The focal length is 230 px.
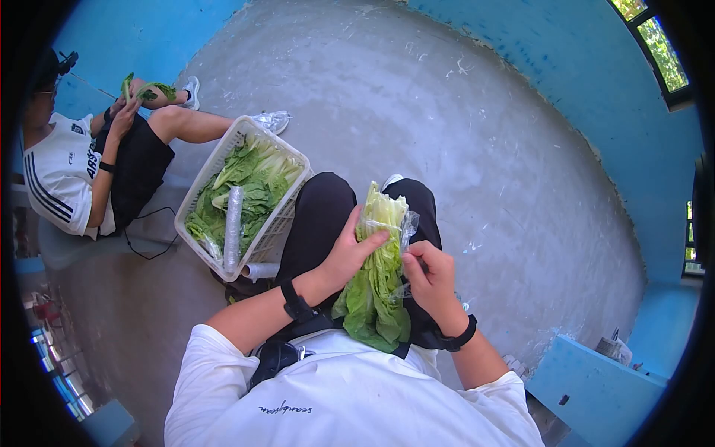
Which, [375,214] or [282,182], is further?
[282,182]

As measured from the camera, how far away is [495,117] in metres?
1.110

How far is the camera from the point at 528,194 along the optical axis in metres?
1.103

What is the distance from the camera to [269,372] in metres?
0.331

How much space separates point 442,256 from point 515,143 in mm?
1263

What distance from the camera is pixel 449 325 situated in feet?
1.032

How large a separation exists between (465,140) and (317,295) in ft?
3.569

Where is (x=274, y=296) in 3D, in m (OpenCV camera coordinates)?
(-0.135, 0.133, 0.326)

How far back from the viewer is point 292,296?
1.074ft

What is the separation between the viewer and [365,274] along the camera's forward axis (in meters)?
0.368

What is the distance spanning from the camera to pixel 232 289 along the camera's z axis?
90.8cm

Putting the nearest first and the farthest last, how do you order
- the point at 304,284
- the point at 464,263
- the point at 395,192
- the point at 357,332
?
the point at 304,284, the point at 357,332, the point at 395,192, the point at 464,263

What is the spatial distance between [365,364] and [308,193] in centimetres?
36.0

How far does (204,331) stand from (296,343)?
0.605 feet

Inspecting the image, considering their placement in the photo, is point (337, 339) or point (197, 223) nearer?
point (337, 339)

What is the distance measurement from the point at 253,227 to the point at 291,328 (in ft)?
1.639

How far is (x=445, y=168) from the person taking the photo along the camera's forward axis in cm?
106.5

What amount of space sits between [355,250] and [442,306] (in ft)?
0.510

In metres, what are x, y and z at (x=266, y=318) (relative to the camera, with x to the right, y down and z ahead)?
(-0.150, 0.168, 0.316)

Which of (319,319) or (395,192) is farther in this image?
(395,192)

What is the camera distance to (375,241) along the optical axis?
338mm

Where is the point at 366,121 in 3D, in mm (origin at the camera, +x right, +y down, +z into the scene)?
(27, -435, 1043)

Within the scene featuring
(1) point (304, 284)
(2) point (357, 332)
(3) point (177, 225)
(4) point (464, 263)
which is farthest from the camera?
(4) point (464, 263)
